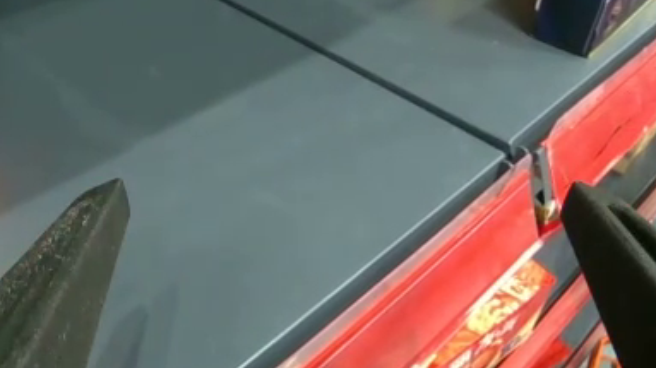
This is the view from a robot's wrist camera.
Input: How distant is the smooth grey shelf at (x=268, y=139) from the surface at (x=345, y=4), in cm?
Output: roughly 13.3 centimeters
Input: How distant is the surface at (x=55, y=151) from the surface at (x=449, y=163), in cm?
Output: roughly 16.9 centimeters
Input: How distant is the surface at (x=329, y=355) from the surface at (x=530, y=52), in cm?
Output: roughly 21.0 centimeters
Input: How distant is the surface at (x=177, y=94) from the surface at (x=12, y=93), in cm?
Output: roughly 7.9 centimeters
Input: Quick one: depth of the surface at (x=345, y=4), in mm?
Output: I'd estimate 343 millimeters.
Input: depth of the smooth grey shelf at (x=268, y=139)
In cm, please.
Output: Around 25.0 centimeters.
